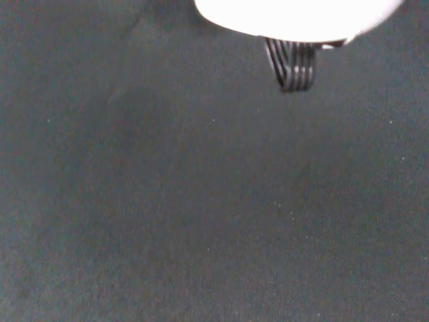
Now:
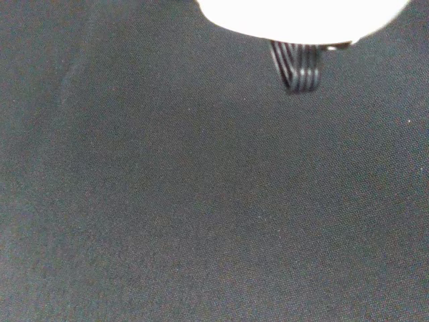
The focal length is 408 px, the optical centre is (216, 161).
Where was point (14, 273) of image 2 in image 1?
[68, 261]
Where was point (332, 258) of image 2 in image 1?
[334, 234]
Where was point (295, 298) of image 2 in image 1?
[306, 268]
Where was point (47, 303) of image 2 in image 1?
[98, 284]
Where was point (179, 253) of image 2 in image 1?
[209, 236]
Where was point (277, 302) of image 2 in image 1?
[292, 272]
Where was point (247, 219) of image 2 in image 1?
[264, 206]
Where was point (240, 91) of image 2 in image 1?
[254, 104]
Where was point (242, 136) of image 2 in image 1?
[257, 140]
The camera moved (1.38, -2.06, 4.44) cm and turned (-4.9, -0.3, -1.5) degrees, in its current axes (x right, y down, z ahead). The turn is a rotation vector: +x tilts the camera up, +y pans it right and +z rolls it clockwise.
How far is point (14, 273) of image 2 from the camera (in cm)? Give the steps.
Same point in image 1: (68, 261)
Lens distortion: small
With the camera's turn undone = (68, 261) rotated by (4.9, 0.3, 1.5) degrees = (71, 221)
Shift in x = 71 - 14 = 57 px
Pixels from centre = 71 - 216 = -145 px
Depth = (focal length * move right - pixels from centre * move ahead) / shift = (408 * 1.38 - (-145) * 4.44) / 57 = (563.04 - (-643.8)) / 57 = 1206.84 / 57 = 21.2 cm
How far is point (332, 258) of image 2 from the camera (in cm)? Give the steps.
Same point in image 1: (334, 234)
Lens distortion: small
With the camera's turn undone = (334, 234) rotated by (4.9, 0.3, 1.5) degrees = (333, 202)
Shift in y = 202 - 258 = -56 px
Pixels from centre = 202 - 161 = 41 px
Depth = (focal length * move down - pixels from centre * move ahead) / shift = (408 * (-2.06) - 41 * 4.44) / (-56) = (-840.48 - 182.04) / (-56) = -1022.52 / (-56) = 18.3 cm
